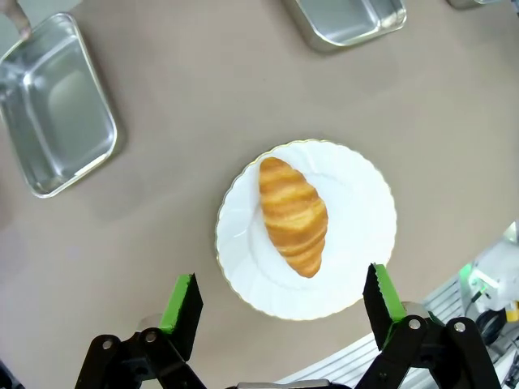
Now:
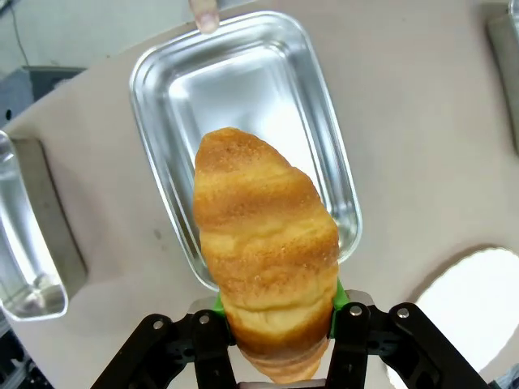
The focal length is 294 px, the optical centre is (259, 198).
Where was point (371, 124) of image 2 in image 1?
[146, 63]
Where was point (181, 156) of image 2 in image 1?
[30, 120]
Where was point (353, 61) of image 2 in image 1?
[129, 25]
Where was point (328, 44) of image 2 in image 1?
[112, 20]
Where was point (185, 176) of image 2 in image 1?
[32, 133]
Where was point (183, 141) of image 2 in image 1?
[31, 111]
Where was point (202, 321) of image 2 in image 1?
on the gripper
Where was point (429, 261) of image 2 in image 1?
[231, 163]
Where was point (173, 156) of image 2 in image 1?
[23, 120]
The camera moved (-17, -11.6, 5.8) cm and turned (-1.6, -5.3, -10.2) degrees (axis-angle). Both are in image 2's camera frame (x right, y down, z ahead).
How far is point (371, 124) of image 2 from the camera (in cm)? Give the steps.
Match in image 1: (146, 63)
Lens distortion: too large to triangulate
Depth by eye ~ 24.2 cm
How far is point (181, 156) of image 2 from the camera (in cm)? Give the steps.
Match in image 1: (30, 120)
Lens distortion: too large to triangulate
Depth by eye ~ 24.0 cm
